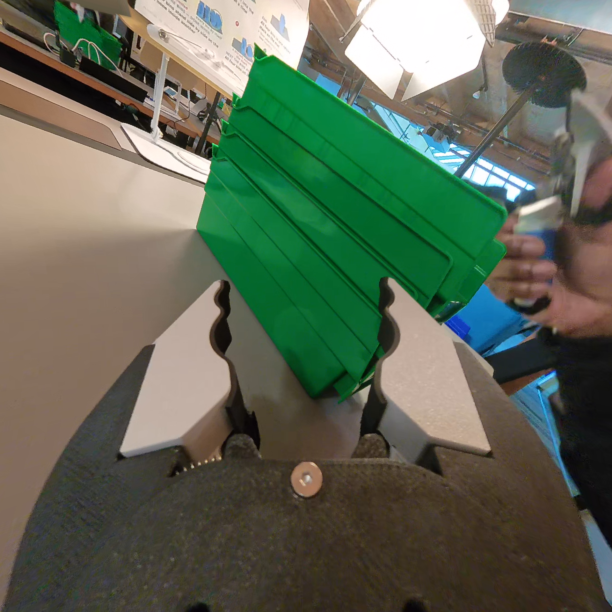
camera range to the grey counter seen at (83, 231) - 220 mm
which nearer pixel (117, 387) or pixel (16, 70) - pixel (117, 387)
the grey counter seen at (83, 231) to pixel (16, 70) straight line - 1607 mm
